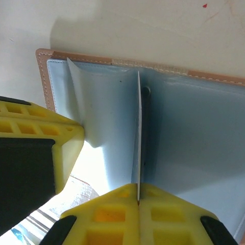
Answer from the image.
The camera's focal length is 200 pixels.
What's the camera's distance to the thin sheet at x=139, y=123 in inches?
The depth is 4.0 in.
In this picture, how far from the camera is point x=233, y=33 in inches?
It's 3.1 in away.
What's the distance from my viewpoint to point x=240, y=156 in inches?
Point x=240, y=156 sits about 3.8 in away.
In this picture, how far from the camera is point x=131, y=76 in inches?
4.2 in, roughly.
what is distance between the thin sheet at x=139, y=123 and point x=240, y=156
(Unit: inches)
Approximately 2.1 in.
